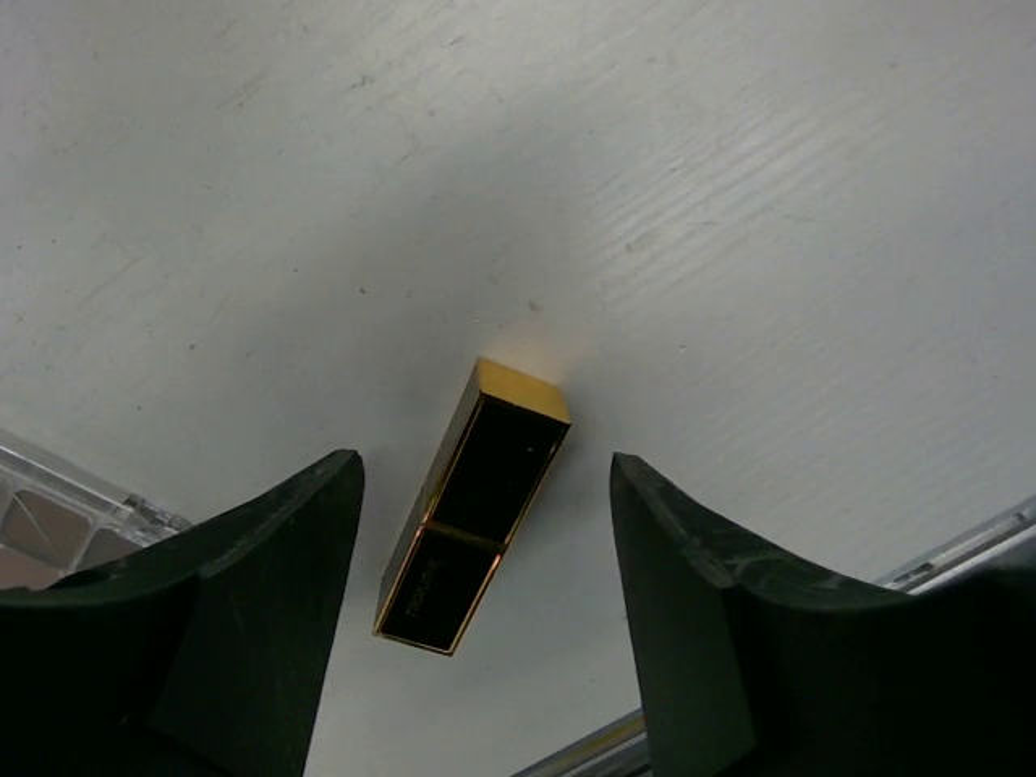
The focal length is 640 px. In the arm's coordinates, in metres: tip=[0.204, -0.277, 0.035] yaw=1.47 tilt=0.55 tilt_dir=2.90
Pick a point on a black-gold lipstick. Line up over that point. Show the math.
Black-gold lipstick: at (475, 505)
Spot straight below the gripper: (483, 466)
Error right in the picture ≈ -0.002 m
Error up in the picture ≈ -0.010 m
Picture right, in the arm's axes = (cos(yaw), sin(yaw)) = (cos(1.47), sin(1.47)) = (0.101, 0.995)
Picture up, in the arm's axes = (-sin(yaw), cos(yaw)) = (-0.995, 0.101)
Move = error right · picture right + error up · picture up = -0.002 · (0.101, 0.995) + (-0.010) · (-0.995, 0.101) = (0.010, -0.003) m
Goal = tip + move = (0.204, -0.277) + (0.010, -0.003) = (0.214, -0.280) m
Length of the move = √(0.010² + (-0.003)²) = 0.010 m
Lined up to begin with (within 0.02 m)? 0.010 < 0.02, so yes
